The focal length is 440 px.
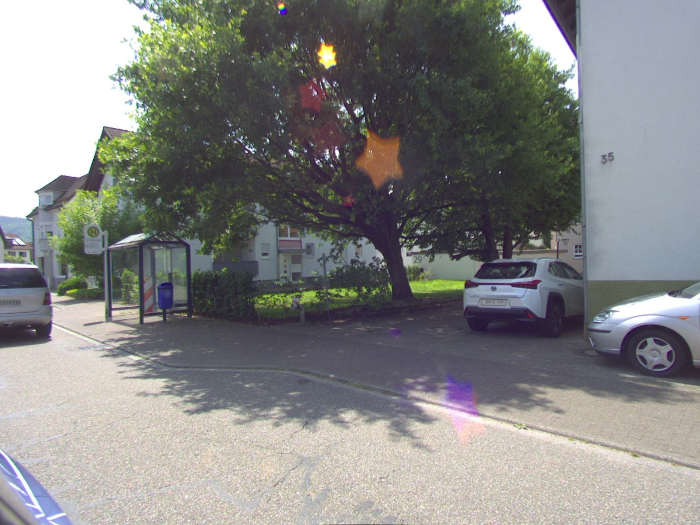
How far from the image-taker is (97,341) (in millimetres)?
10269

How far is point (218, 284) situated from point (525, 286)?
8876 mm

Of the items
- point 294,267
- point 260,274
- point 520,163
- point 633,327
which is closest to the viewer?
point 633,327

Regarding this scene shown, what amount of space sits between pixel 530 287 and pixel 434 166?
4832mm

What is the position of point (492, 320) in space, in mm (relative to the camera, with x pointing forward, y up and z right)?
(8499, -1119, 2820)

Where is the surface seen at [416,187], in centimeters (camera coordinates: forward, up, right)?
(1226, 205, 189)

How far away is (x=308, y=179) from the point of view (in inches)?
511

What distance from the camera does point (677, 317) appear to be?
4.92m

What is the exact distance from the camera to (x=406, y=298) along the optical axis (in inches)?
573

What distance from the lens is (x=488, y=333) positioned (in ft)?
28.7

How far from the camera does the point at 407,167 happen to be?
11.6 meters

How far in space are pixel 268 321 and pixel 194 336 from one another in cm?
206

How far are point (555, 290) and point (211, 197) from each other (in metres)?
7.78

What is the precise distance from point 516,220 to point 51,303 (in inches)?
636

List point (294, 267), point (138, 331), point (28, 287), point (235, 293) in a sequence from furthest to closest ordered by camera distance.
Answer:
point (294, 267) > point (235, 293) > point (138, 331) > point (28, 287)

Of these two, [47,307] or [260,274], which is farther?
[260,274]

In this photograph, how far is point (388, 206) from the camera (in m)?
13.0

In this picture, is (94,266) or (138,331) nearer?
(138,331)

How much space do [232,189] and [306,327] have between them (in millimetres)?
3608

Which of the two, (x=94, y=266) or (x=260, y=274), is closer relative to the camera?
(x=94, y=266)

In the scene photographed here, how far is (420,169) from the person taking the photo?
12.1 metres

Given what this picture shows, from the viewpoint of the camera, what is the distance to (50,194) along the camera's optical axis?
38292mm

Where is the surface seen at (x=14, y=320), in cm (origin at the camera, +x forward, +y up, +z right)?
(960, -119, -714)
